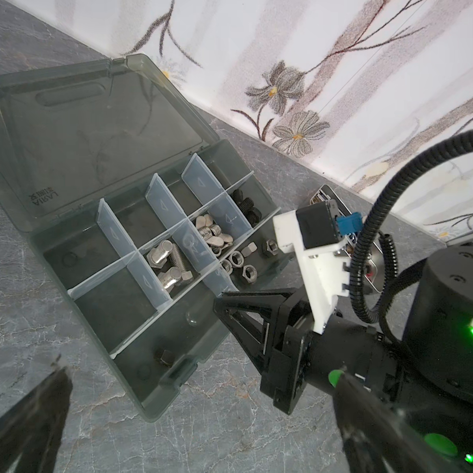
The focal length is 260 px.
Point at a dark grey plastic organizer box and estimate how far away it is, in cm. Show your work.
Pixel: (102, 163)
Endpoints: (37, 256), (216, 135)
Apparent size = sqrt((216 - 37)^2 + (256 - 135)^2) = 216 px
True size: about 29.6 cm
Distance = focal length * true size / apparent size = 260 * 29.6 / 216 = 35.6 cm
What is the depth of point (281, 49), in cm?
42.2
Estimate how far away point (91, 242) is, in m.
0.310
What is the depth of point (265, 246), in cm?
41.3
